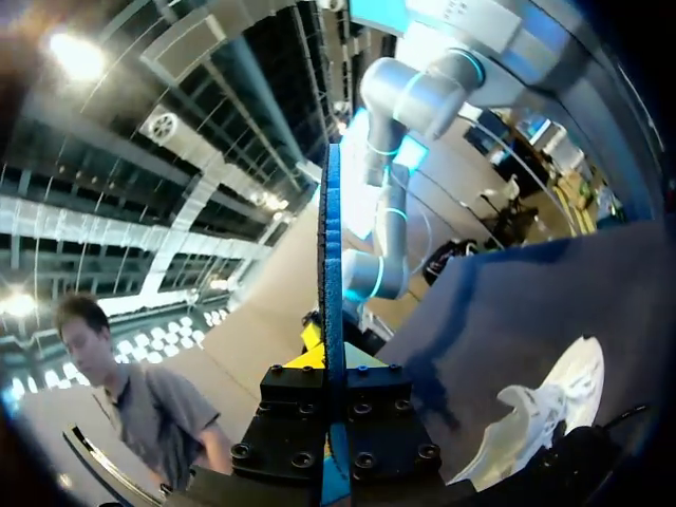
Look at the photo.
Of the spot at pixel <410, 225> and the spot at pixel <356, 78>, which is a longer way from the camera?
The spot at pixel <356, 78>
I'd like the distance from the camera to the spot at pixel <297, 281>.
2.53 metres
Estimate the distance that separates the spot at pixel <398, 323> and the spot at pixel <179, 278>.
5.10 metres
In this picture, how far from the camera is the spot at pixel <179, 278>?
4.55 metres
